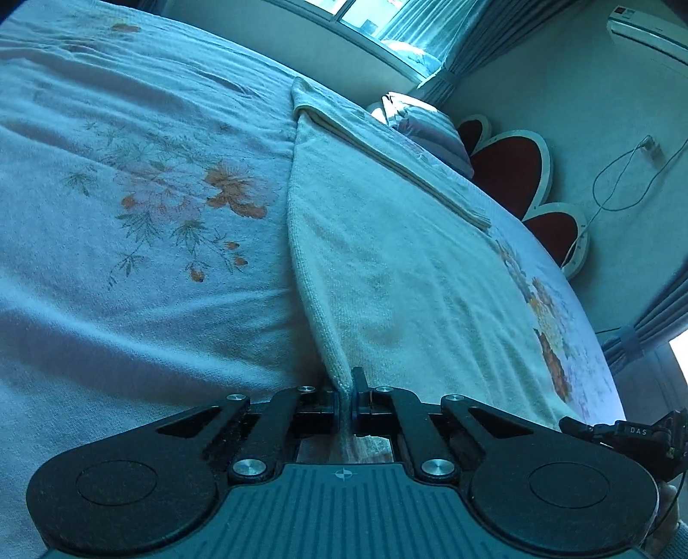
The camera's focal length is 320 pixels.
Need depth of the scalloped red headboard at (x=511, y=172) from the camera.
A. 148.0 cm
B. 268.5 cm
A

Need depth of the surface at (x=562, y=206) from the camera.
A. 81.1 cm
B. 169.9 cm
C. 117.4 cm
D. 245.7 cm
C

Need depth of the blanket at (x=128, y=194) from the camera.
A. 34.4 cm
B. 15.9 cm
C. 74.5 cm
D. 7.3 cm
B

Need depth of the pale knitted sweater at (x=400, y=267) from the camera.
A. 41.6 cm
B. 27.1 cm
B

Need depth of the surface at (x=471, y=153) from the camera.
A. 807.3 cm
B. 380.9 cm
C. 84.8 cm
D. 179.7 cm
D

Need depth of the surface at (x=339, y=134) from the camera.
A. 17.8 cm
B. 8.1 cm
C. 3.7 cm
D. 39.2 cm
D

